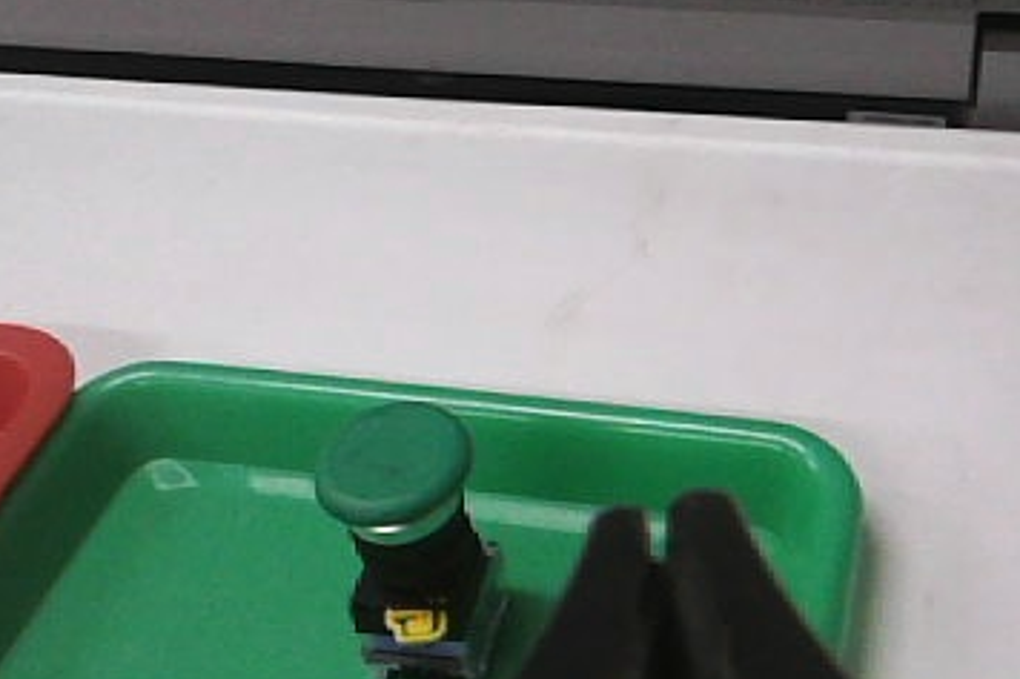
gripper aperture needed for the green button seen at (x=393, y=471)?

The real width of the green button seen at (x=393, y=471) is roughly 3.5 cm.

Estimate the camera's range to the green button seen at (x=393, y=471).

From the lens, the green button seen at (x=393, y=471) is about 33.9 cm away.

